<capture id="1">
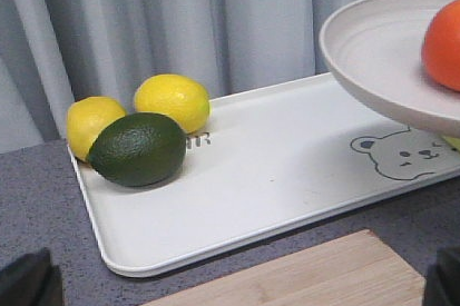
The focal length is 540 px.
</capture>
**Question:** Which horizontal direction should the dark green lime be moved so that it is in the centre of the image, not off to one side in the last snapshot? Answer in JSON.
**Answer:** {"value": "right"}

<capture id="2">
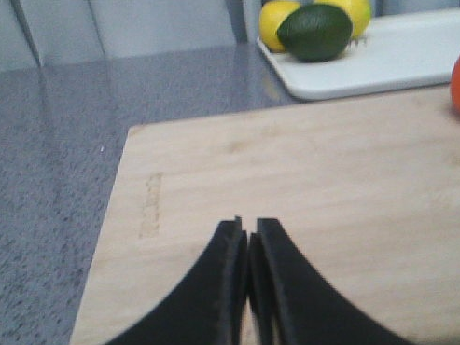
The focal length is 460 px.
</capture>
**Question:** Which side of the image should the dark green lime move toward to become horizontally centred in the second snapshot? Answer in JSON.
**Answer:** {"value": "left"}

